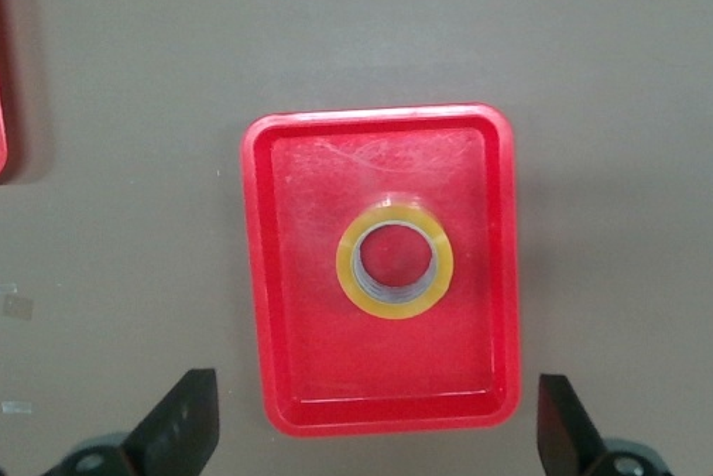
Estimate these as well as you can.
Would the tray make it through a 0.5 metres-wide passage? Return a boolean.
true
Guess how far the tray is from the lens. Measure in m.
roughly 0.570 metres
